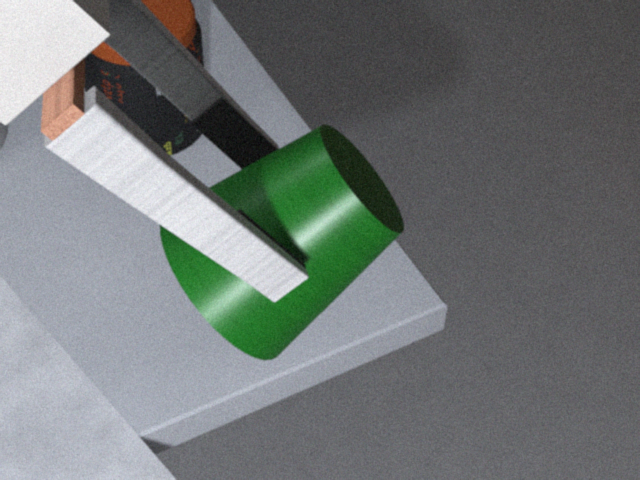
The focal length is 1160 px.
point [362, 215] camera depth: 46.4cm
distance from the cup at [305, 218] to point [50, 244]: 38.4cm
point-to-point distance point [170, 244]–point [567, 78]: 197.6cm
greater camera distance (point [91, 64], point [170, 244]): Point [91, 64]
the cup at [305, 218] z distance from camera: 46.4cm
more distant of point [567, 78] / point [141, 123]: Point [567, 78]
